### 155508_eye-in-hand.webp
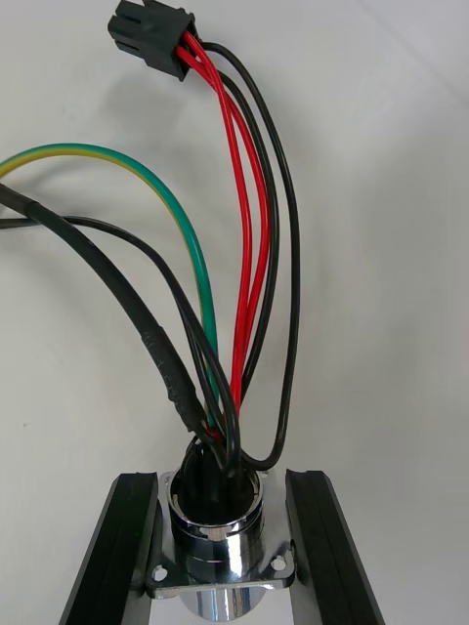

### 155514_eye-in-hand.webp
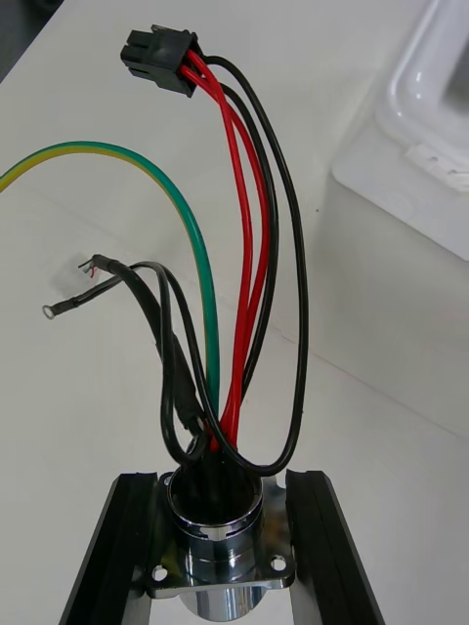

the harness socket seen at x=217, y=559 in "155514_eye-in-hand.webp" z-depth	0.085 meters
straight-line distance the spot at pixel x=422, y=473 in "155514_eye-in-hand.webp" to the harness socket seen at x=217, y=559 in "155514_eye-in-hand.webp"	0.268 meters
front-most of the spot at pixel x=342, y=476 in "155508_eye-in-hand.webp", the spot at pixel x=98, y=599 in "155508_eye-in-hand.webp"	The spot at pixel x=98, y=599 in "155508_eye-in-hand.webp"
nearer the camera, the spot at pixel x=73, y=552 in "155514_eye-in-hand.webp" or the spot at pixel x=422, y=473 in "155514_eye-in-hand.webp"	The spot at pixel x=73, y=552 in "155514_eye-in-hand.webp"
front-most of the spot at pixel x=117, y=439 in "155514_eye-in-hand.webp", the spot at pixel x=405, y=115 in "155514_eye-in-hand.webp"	The spot at pixel x=405, y=115 in "155514_eye-in-hand.webp"
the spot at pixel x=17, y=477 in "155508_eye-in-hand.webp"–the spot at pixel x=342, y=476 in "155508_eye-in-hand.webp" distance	0.110 meters
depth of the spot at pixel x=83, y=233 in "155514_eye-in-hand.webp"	0.277 meters
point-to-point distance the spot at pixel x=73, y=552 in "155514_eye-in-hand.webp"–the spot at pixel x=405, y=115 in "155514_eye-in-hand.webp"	0.348 meters
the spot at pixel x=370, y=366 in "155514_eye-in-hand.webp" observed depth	0.298 meters
